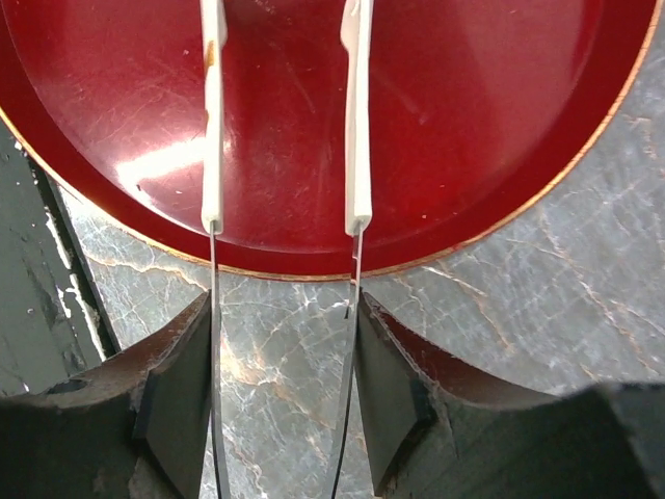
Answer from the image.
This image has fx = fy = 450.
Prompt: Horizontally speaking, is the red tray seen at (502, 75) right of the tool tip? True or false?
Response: true

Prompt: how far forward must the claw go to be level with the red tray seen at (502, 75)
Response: 11.3 centimeters along the approach axis.

